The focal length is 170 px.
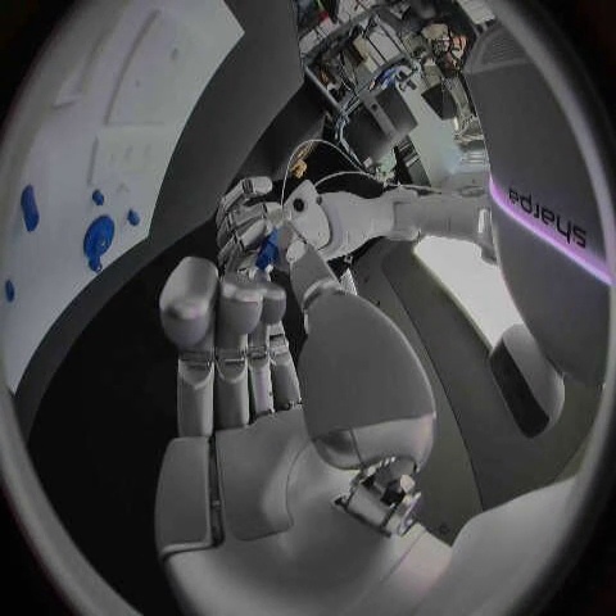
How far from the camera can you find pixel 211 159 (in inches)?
13.97

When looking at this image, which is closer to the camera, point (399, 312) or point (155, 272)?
point (155, 272)

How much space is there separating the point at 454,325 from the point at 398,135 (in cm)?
136.1

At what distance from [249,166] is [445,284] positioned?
1.954m

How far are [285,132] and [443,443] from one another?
2230 mm

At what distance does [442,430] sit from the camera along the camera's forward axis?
96.3 centimetres

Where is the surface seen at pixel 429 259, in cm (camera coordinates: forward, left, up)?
(166.5, -145.5, 43.9)

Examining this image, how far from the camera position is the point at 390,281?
2126 millimetres

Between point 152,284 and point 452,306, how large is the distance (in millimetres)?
2279

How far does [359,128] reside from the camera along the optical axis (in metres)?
0.876

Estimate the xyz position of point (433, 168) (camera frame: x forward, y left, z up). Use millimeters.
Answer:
(2112, -2229, 1905)

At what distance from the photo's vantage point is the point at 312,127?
1019mm

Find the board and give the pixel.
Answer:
(116, 90)

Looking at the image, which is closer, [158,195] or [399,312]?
[158,195]

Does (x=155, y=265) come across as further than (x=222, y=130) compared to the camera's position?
Yes

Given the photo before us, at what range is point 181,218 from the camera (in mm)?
421

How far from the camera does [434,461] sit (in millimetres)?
898

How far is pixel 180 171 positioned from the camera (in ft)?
0.893
